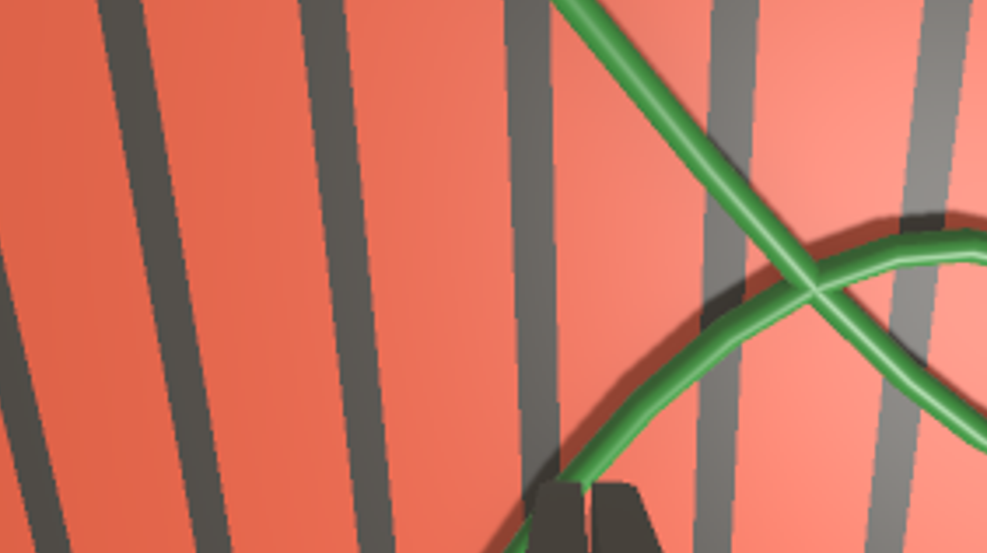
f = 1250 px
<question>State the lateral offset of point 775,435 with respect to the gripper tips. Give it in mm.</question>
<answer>Just about 45mm to the right.</answer>
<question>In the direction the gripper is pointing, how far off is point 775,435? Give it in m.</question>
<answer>Approximately 0.089m.</answer>
